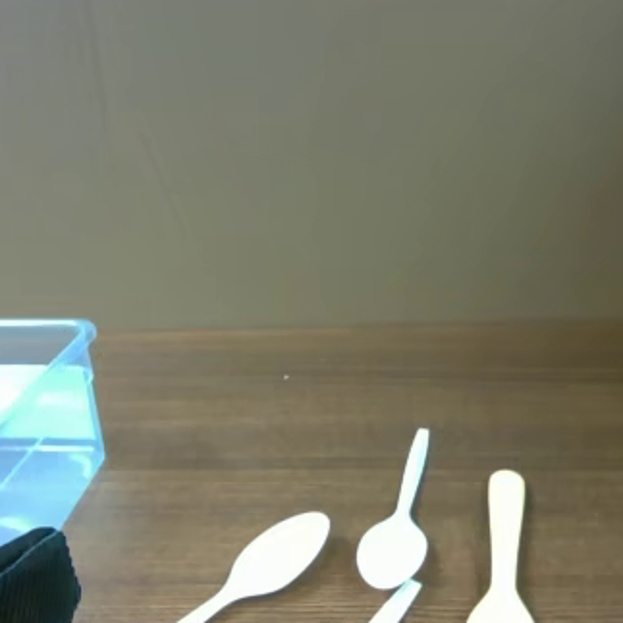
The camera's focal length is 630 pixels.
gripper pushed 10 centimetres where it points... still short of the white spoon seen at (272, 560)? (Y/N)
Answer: Y.
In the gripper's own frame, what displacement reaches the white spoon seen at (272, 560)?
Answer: 58 millimetres left / 184 millimetres down / 188 millimetres forward.
